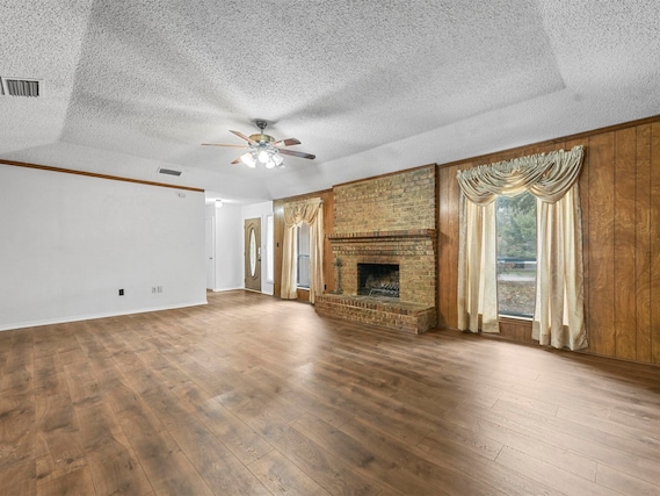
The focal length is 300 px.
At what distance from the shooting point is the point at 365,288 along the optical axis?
5.83m

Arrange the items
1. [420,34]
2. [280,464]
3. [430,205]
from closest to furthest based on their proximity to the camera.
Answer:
1. [280,464]
2. [420,34]
3. [430,205]

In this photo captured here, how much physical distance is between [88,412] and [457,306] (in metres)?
4.27

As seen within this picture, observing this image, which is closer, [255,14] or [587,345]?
[255,14]

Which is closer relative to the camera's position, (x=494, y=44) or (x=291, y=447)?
(x=291, y=447)

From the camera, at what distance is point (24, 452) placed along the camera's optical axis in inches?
71.6

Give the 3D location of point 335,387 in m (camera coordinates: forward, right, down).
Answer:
(2.60, 0.06, 1.21)

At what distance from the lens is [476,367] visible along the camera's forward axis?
9.85 feet

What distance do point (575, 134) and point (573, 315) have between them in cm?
208

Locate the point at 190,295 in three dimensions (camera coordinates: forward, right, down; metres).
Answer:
(6.49, -2.97, 1.02)

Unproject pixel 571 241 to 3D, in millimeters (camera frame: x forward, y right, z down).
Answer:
(3384, 2784, -79)

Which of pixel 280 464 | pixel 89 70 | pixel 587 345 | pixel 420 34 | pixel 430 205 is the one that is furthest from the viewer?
pixel 430 205

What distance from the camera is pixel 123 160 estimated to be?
517 cm

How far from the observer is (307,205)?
6.74m

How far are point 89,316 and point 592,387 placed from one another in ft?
23.0

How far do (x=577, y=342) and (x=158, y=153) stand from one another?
6432 mm

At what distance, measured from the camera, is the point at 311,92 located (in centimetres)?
296

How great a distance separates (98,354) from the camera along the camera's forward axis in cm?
348

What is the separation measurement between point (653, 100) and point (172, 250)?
7.35m

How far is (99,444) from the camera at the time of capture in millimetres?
1881

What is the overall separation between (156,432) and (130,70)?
287 centimetres

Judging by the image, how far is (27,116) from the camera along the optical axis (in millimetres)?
3216

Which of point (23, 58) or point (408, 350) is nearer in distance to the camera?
point (23, 58)
